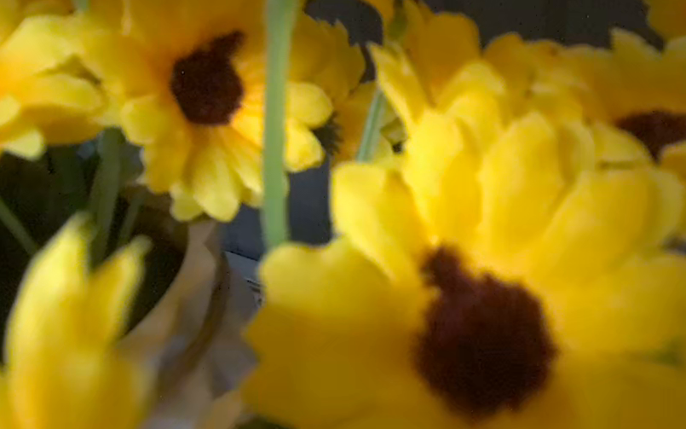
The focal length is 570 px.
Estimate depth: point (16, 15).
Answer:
106 millimeters
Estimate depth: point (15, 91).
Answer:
105 millimeters
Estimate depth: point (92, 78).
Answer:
106 millimeters
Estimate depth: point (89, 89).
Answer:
104 millimeters
